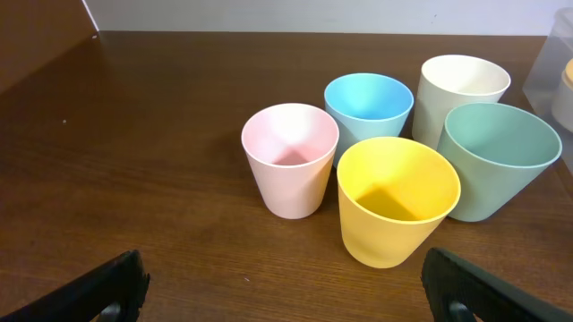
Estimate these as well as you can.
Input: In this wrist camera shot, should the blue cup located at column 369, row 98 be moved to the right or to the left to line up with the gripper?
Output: left
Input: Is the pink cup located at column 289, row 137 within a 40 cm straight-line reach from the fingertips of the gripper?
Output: yep
